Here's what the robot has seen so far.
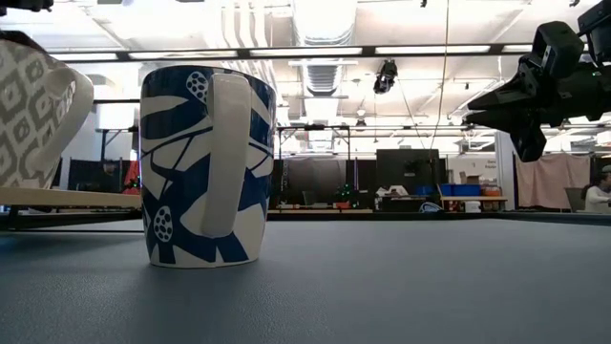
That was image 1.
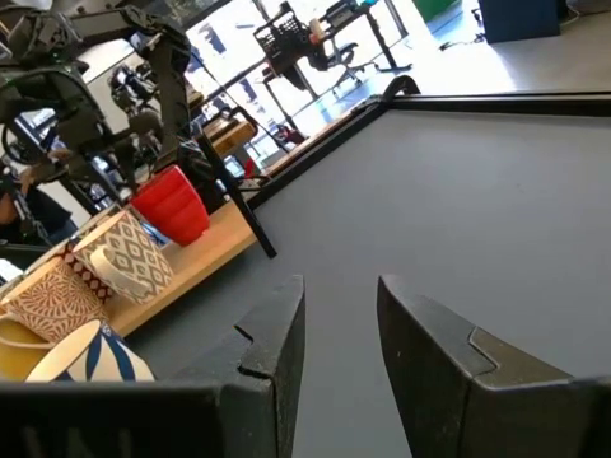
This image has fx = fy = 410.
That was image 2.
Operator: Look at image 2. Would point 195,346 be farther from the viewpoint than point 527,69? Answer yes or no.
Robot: No
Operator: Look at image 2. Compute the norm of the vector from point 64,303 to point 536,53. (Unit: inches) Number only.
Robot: 99.0
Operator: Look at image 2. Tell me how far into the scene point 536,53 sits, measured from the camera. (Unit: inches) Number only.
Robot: 86.8
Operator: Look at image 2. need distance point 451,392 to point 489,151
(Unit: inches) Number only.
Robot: 15.5
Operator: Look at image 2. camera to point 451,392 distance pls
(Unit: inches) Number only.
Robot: 2.6
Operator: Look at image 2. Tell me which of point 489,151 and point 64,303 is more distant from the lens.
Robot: point 64,303
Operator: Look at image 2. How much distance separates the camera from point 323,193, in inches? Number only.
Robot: 21.1
